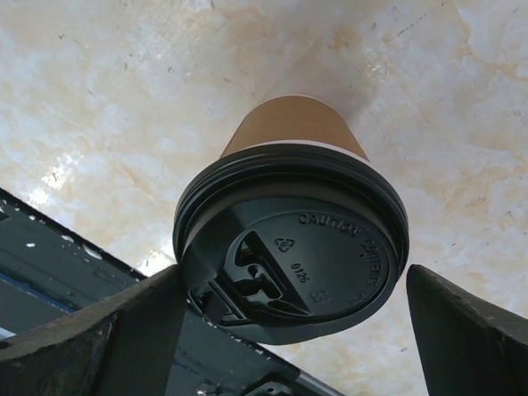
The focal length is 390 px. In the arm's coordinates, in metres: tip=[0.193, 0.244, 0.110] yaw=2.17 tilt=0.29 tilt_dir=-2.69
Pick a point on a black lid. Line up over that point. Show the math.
Black lid: at (292, 229)
Spot straight below the gripper: (296, 269)
Offset right in the image: about -0.002 m
Offset up in the image: about 0.027 m
Image right, in the arm's axes = (cos(yaw), sin(yaw)) = (cos(2.17), sin(2.17)) = (-0.564, 0.826)
Image up, in the arm's axes = (-sin(yaw), cos(yaw)) = (-0.826, -0.564)
Move = offset right * image right + offset up * image up = -0.002 * (-0.564, 0.826) + 0.027 * (-0.826, -0.564) = (-0.021, -0.017) m
Target = tip + move = (0.193, 0.244) + (-0.021, -0.017) = (0.172, 0.227) m
Distance to move = sqrt((-0.021)^2 + (-0.017)^2) = 0.027 m
Lined up already (within 0.02 m)? 0.027 >= 0.02, so no
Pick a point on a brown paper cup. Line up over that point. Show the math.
Brown paper cup: at (292, 119)
Spot straight below the gripper: (296, 269)
Offset right in the image: about -0.001 m
Offset up in the image: about 0.043 m
Image right, in the arm's axes = (cos(yaw), sin(yaw)) = (cos(2.17), sin(2.17)) = (-0.564, 0.826)
Image up, in the arm's axes = (-sin(yaw), cos(yaw)) = (-0.826, -0.564)
Move = offset right * image right + offset up * image up = -0.001 * (-0.564, 0.826) + 0.043 * (-0.826, -0.564) = (-0.035, -0.025) m
Target = tip + move = (0.193, 0.244) + (-0.035, -0.025) = (0.158, 0.219) m
Distance to move = sqrt((-0.035)^2 + (-0.025)^2) = 0.043 m
Lined up already (within 0.02 m)? 0.043 >= 0.02, so no
